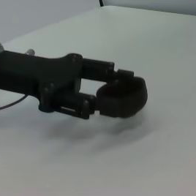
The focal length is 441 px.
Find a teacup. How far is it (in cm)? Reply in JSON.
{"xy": [121, 96], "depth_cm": 43.1}
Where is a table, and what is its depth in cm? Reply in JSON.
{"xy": [69, 166], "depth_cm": 41.4}
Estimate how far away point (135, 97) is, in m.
0.43
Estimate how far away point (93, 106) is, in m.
0.42
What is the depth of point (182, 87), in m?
0.52
